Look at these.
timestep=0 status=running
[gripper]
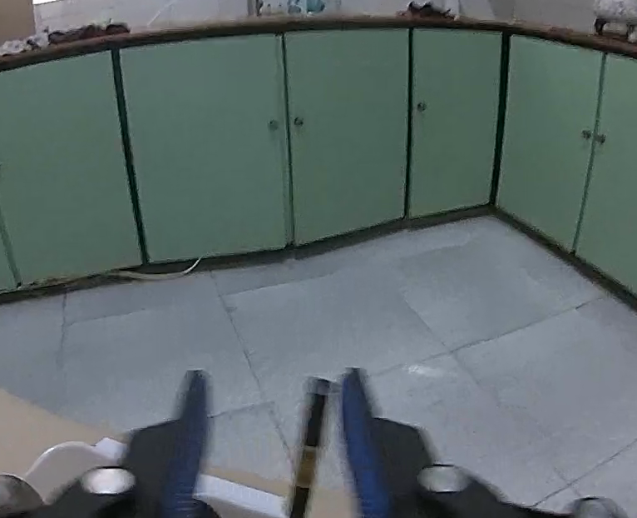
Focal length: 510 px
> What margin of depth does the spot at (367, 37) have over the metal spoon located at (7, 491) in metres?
1.31 m.
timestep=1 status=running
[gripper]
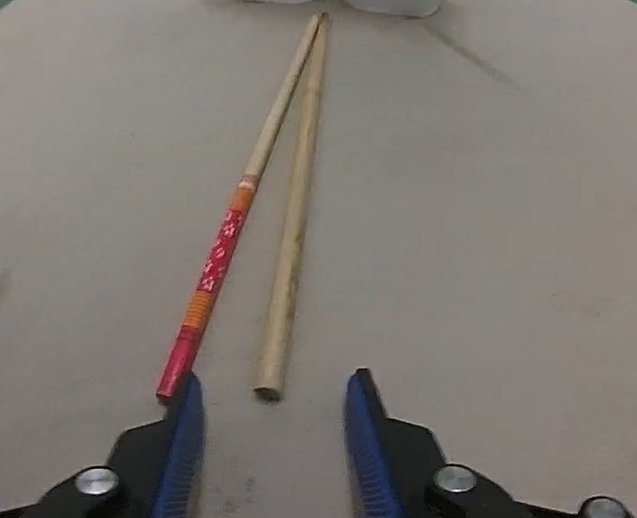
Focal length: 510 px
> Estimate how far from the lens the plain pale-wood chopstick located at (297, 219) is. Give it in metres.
0.17 m.
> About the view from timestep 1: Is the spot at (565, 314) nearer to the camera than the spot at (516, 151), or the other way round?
The spot at (565, 314).
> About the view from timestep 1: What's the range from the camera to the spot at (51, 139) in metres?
0.21 m.
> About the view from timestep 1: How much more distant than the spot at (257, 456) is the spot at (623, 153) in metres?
0.08 m.
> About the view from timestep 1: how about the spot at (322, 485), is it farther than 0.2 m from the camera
Nope.
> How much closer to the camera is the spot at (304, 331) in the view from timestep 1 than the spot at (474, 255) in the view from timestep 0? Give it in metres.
1.60 m.
